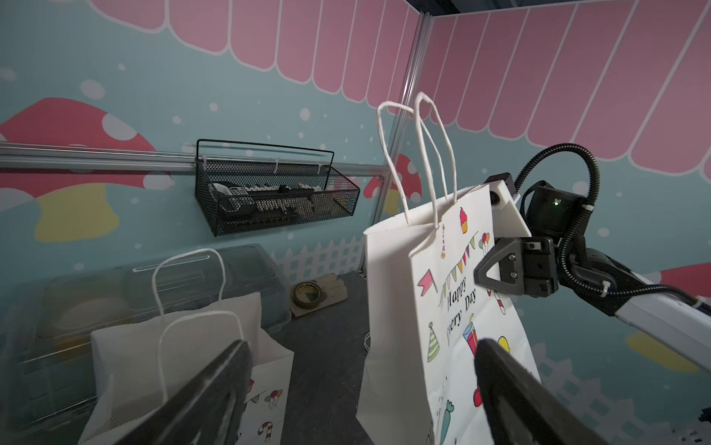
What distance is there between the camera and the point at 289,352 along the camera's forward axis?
0.35 m

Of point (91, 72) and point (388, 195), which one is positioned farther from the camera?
point (388, 195)

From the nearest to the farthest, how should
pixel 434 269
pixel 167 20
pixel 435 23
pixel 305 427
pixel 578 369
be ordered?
pixel 434 269 → pixel 167 20 → pixel 305 427 → pixel 578 369 → pixel 435 23

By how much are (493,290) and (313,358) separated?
531 mm

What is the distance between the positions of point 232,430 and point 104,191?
586 millimetres

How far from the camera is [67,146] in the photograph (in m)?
0.41

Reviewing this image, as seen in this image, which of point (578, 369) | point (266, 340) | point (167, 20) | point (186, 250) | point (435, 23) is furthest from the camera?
point (435, 23)

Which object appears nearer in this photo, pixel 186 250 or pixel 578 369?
pixel 186 250

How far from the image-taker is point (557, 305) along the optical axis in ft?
2.17

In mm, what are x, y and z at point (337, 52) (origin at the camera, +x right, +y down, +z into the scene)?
(-60, -425, 690)

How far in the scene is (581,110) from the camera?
0.60 m

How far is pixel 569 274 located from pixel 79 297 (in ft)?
2.42

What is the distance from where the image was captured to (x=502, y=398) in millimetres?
82

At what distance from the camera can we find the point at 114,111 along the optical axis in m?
0.44

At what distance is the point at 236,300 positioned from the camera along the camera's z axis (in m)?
0.41

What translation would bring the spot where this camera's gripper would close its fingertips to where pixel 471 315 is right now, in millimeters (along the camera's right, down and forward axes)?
(118, 46, 165)

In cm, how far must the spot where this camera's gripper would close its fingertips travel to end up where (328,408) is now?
58.1

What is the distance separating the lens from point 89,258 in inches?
18.82

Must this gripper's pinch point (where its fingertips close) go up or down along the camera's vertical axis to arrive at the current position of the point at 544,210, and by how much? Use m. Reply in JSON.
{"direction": "up", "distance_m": 0.057}

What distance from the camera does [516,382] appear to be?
7.5 cm

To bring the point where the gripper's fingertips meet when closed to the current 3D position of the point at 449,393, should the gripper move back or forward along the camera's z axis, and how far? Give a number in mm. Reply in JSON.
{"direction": "forward", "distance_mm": 123}

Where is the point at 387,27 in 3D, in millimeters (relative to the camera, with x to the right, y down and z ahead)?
(90, -547, 774)

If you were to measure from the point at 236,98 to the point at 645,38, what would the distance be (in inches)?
34.78

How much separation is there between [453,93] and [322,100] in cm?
42.6

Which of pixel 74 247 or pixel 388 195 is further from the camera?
pixel 388 195

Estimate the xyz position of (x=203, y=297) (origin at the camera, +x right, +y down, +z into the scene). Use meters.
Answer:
(-0.301, 0.147, 0.479)
